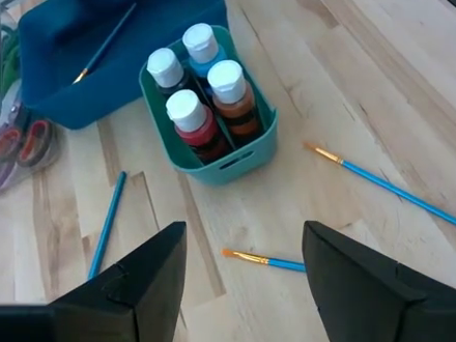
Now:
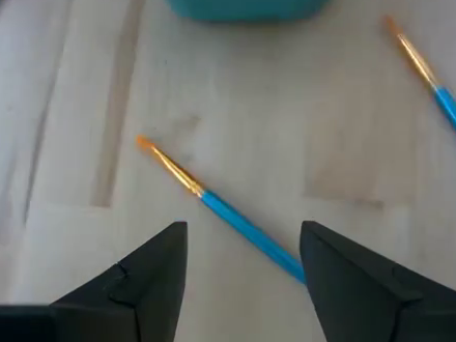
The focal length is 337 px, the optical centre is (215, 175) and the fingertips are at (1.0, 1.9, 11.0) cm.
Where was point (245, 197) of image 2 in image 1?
[289, 252]
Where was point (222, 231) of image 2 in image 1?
[289, 276]
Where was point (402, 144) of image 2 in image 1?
[343, 193]
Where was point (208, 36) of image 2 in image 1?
[229, 189]
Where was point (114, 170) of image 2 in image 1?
[218, 272]
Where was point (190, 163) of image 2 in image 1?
[253, 250]
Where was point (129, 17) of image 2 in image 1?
[185, 197]
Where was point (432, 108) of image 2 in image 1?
[346, 171]
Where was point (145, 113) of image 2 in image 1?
[218, 238]
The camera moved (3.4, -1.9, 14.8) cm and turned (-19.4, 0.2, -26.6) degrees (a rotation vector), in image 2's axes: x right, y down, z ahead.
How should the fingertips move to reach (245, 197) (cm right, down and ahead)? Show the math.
Match in image 1: (289, 252)
Lens distortion: small
With the camera's turn undone = (289, 252) rotated by (19.4, -0.2, 26.6) degrees = (270, 164)
Disparity in y = 164 - 197 = -33 px
Pixels from centre = 164 - 175 = -11 px
Depth = (focal length * move down - pixels from centre * move ahead) / disparity = (337 * (-1.9) - (-11) * 14.8) / (-33) = (-640.3 - (-162.8)) / (-33) = -477.5 / (-33) = 14.5 cm
Right of the camera = (x - centre x) * depth / focal length = (245 - 215) * 14.5 / 337 = 1.3 cm
Down from the camera = (y - centre y) * depth / focal length = (197 - 175) * 14.5 / 337 = 0.9 cm
From the fingertips = (right, down, depth) - fingertips = (1.3, 0.9, 14.5) - (1.0, 1.9, 11.0) = (0.3, -1.0, 3.5) cm
Between the fingers? no
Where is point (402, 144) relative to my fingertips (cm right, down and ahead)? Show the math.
Match in image 1: (343, 193)
Lens distortion: small
With the camera's turn undone = (343, 193) rotated by (19.4, -0.2, 26.6) degrees = (347, 138)
Disparity in x = 347 - 402 = -55 px
Pixels from centre = 347 - 215 = 132 px
Depth = (focal length * move right - pixels from centre * move ahead) / disparity = (337 * 3.4 - 132 * 14.8) / (-55) = (1145.8 - 1953.6) / (-55) = -807.8 / (-55) = 14.7 cm
Right of the camera = (x - centre x) * depth / focal length = (402 - 215) * 14.7 / 337 = 8.2 cm
Down from the camera = (y - centre y) * depth / focal length = (144 - 175) * 14.7 / 337 = -1.4 cm
From the fingertips = (right, down, depth) - fingertips = (8.2, -1.4, 14.7) - (1.0, 1.9, 11.0) = (7.2, -3.3, 3.7) cm
Between the fingers? no
